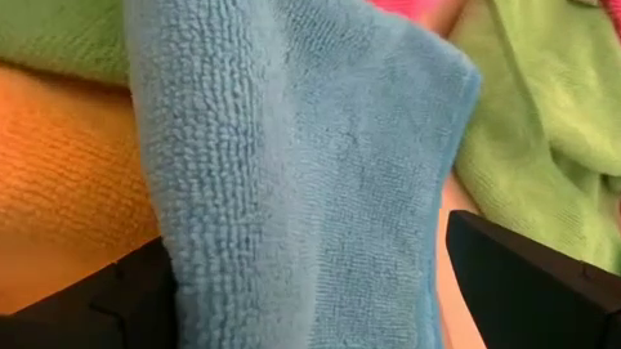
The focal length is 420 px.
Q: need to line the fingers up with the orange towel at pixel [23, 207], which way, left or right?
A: left
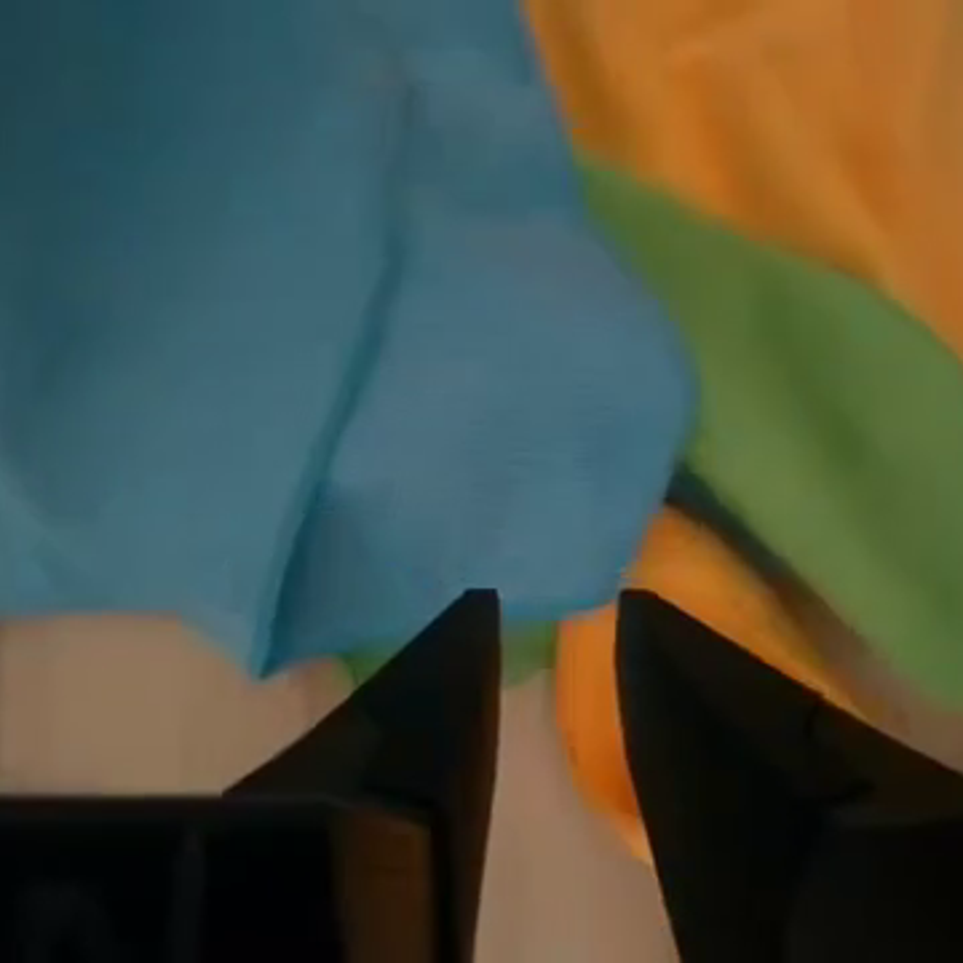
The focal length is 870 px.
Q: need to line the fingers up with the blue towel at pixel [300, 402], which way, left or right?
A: left
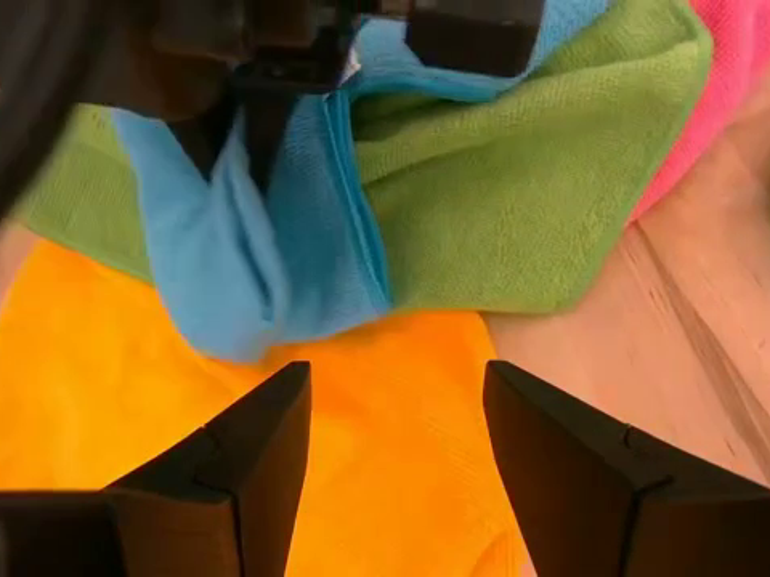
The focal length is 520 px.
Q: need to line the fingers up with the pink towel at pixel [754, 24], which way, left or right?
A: right
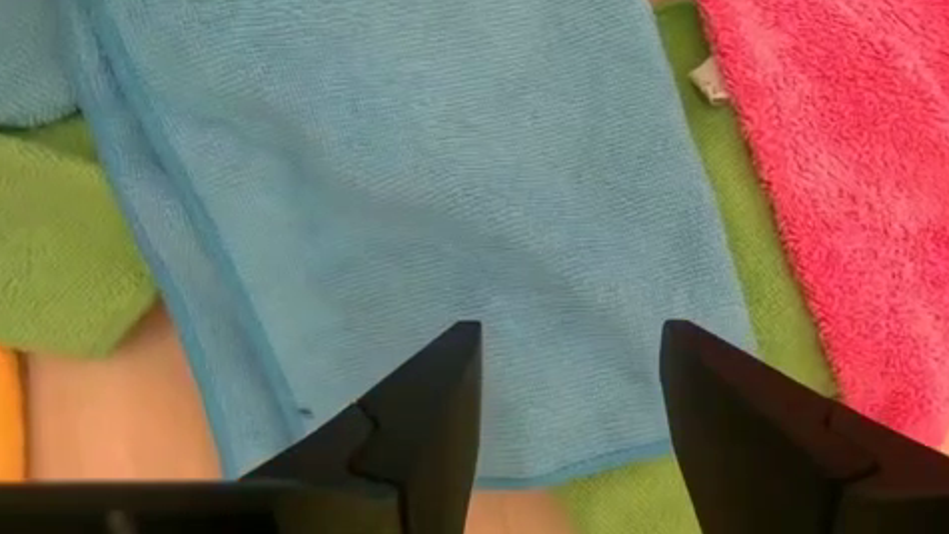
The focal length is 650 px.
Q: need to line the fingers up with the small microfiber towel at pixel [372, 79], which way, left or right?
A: left
